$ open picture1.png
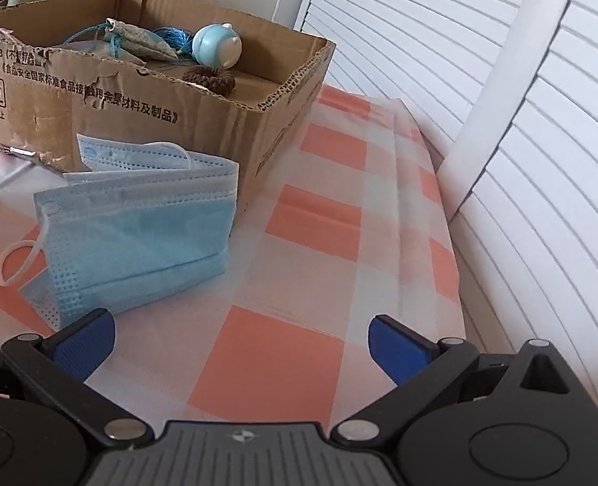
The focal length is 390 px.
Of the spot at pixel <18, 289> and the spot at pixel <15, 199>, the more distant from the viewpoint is the spot at pixel <15, 199>.
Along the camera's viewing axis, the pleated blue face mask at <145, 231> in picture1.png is 0.154 m out.
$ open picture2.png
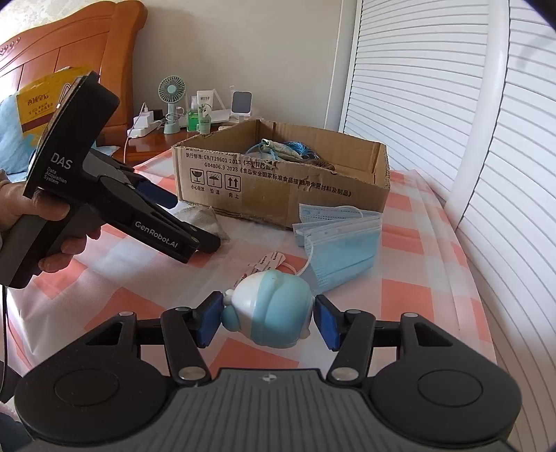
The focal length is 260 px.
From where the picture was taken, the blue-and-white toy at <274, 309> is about 0.116 m away.
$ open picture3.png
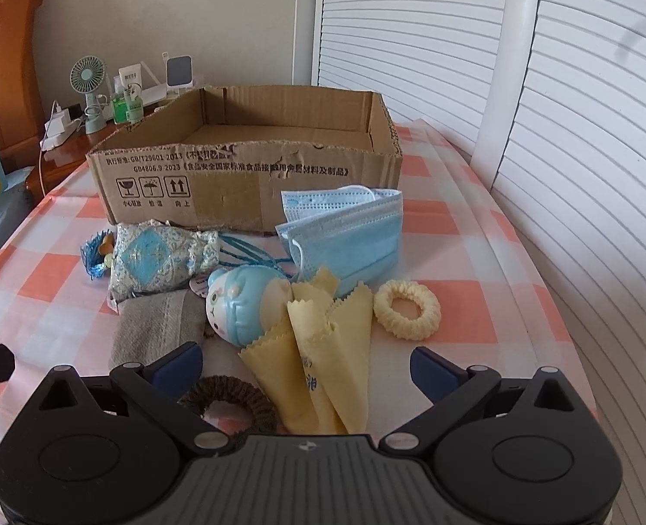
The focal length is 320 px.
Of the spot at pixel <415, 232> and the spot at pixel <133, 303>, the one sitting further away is the spot at pixel <415, 232>.
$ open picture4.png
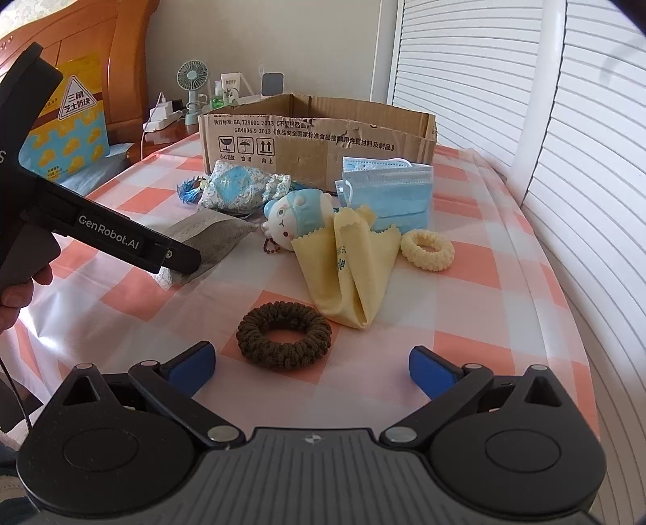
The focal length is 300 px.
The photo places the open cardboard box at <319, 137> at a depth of 0.262 m.
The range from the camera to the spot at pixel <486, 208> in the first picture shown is 0.327 m.
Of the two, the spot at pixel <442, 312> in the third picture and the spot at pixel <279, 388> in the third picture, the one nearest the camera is the spot at pixel <279, 388> in the third picture.
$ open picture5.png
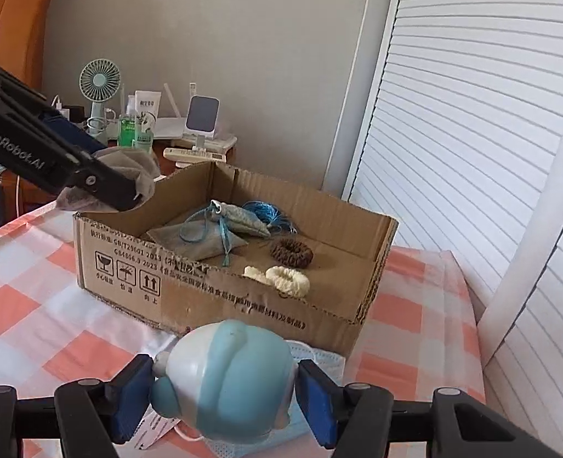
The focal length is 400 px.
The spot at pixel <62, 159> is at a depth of 0.152 m.
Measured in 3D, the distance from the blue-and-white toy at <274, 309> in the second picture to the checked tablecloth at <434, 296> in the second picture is 0.192 m.
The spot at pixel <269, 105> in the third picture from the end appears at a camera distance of 0.406 m.
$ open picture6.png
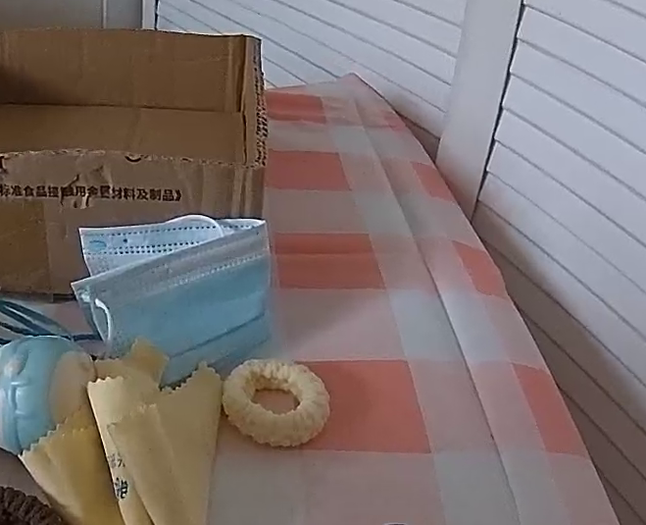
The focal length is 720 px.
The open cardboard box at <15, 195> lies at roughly 0.303 m from the camera.
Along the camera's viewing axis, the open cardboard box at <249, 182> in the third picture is 0.221 m out.
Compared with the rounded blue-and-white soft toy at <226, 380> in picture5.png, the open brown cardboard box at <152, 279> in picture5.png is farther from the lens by 0.196 m.
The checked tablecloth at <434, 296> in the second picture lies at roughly 0.216 m from the camera.
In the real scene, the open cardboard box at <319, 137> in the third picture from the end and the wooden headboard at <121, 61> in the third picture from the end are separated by 0.867 m, point to point.
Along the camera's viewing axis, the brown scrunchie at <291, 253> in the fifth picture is 0.441 m out.
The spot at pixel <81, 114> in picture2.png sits 0.108 m from the camera.
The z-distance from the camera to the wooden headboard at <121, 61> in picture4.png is 0.601 m.
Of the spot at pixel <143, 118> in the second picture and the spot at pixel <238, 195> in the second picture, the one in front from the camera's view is the spot at pixel <238, 195> in the second picture.
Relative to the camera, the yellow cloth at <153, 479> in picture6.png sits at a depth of 0.220 m.
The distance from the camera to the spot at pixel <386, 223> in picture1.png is 0.268 m.
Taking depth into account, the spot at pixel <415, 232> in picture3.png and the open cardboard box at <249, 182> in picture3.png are 0.143 m apart.
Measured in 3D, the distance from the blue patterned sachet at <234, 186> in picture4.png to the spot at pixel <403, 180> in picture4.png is 0.142 m.
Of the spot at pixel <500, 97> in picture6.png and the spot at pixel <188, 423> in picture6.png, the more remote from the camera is the spot at pixel <500, 97> in picture6.png.
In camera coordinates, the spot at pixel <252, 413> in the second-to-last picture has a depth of 0.109 m.
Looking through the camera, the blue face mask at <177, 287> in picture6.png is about 0.294 m away.
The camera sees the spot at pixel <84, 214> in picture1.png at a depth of 0.138 m.
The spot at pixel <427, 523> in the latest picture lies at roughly 0.260 m from the camera.
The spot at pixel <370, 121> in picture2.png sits 0.750 m from the camera.
